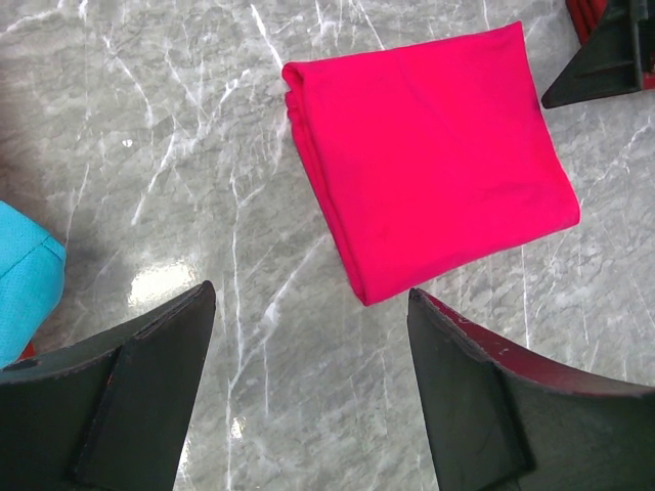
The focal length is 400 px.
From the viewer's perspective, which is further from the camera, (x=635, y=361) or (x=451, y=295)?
(x=635, y=361)

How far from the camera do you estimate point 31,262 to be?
19.4 centimetres

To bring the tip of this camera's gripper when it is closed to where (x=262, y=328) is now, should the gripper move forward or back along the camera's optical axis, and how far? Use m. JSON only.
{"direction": "forward", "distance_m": 0.179}

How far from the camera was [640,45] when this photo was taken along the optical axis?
0.319 meters

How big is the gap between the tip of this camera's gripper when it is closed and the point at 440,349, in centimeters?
5.7

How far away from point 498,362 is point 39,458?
83 millimetres

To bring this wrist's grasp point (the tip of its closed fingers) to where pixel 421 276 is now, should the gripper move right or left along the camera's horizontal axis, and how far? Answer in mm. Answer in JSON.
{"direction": "right", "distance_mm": 87}

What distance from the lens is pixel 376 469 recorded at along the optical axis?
33.7cm

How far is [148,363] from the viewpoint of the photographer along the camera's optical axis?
0.096 metres

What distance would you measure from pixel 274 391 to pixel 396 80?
301mm

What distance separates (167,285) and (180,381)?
0.213 m

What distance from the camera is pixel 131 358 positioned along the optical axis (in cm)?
8.7

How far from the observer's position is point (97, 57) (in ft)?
1.058

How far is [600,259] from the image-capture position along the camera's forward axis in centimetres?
43.7

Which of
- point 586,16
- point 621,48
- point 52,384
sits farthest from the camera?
point 586,16

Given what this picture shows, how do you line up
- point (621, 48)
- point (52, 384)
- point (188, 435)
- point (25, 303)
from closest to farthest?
point (52, 384) → point (25, 303) → point (188, 435) → point (621, 48)

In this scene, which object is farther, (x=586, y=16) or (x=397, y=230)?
(x=586, y=16)

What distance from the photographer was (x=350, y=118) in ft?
1.173

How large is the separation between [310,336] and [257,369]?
0.168 ft

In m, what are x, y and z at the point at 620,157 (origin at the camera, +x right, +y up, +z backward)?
(0.349, 0.108, -0.469)

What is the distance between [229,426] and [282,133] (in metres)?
0.248

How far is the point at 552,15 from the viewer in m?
0.471

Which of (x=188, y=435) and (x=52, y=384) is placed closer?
(x=52, y=384)

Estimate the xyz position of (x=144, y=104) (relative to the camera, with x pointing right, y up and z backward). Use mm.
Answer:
(-149, 118, -328)

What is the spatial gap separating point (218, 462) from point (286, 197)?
0.218 m

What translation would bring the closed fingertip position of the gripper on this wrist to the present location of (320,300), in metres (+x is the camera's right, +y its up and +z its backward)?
(0.001, -0.027, -0.195)

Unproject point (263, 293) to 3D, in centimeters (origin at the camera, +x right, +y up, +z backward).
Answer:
(-5.2, -3.7, -33.2)
